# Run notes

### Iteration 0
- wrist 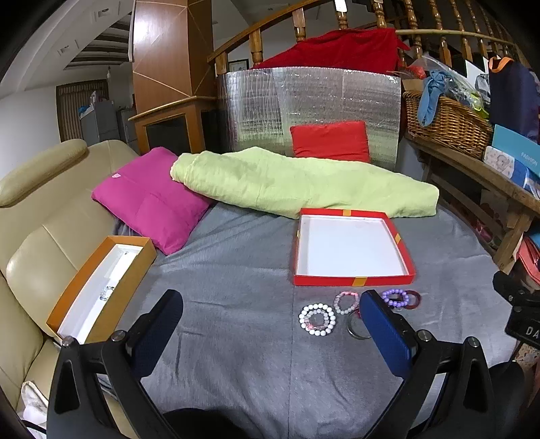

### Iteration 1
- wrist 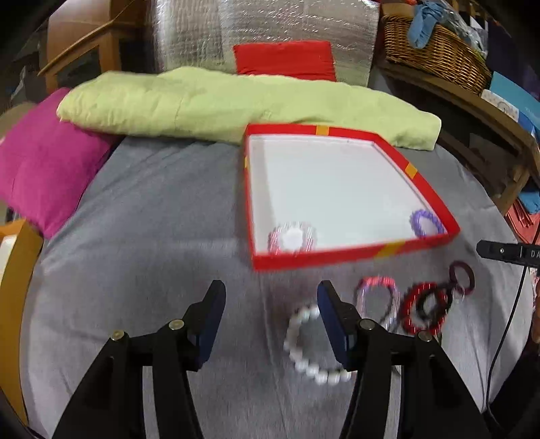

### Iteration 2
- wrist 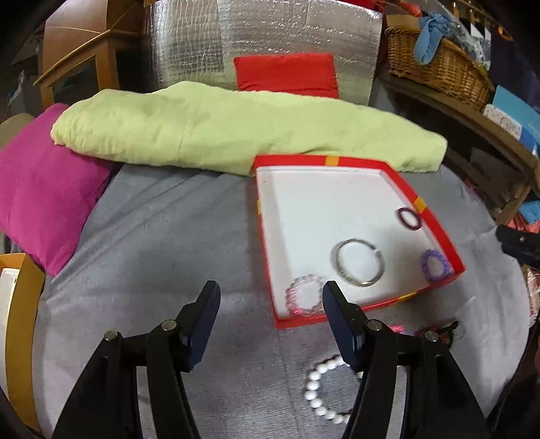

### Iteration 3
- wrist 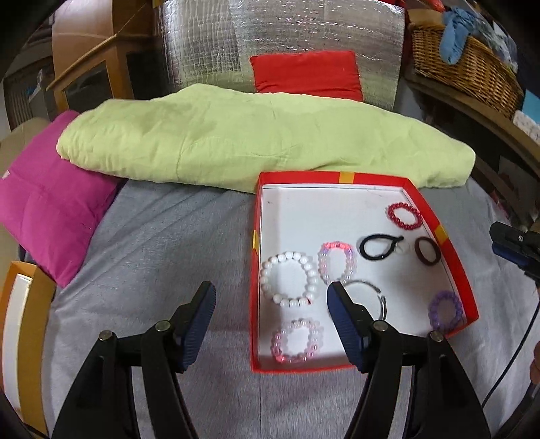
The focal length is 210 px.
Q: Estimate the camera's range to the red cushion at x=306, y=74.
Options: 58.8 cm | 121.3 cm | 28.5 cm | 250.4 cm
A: 58.8 cm
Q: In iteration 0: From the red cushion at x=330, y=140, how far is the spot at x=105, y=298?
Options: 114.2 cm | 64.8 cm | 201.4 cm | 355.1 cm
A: 114.2 cm
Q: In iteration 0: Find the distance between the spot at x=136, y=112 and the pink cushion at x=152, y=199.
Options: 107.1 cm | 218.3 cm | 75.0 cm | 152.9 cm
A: 75.0 cm
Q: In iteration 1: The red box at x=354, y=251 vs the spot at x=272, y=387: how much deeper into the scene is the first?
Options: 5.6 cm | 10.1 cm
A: 5.6 cm
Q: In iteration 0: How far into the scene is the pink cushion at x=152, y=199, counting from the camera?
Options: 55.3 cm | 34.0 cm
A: 55.3 cm
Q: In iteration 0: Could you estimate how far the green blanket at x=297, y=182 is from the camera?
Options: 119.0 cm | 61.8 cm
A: 61.8 cm
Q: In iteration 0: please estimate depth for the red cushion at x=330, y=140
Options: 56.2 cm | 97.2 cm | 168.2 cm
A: 97.2 cm
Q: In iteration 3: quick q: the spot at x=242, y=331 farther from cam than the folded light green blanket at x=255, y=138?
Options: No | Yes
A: No
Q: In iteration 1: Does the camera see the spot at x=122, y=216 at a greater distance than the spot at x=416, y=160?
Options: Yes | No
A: No
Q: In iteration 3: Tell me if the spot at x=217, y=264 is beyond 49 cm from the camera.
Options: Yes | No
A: No
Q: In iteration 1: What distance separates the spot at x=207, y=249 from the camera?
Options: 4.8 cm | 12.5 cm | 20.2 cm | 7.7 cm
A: 20.2 cm
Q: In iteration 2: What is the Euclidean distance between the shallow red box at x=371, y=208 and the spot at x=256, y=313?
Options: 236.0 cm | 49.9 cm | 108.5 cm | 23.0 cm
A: 23.0 cm
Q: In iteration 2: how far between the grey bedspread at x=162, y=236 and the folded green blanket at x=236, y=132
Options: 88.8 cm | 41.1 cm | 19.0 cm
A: 19.0 cm
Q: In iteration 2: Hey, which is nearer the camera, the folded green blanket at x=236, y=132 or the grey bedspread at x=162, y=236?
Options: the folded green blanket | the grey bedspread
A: the grey bedspread
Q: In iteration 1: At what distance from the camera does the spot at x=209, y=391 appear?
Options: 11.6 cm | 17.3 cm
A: 11.6 cm
